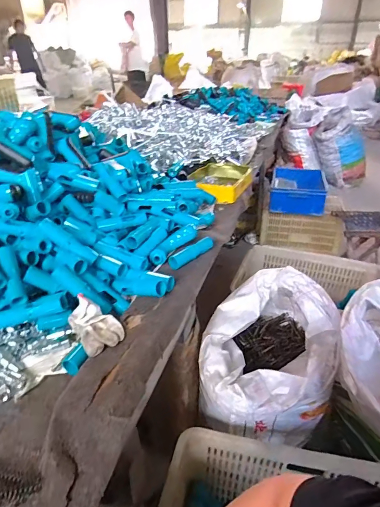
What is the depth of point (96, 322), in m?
0.548
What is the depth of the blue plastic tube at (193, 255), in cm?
77.4
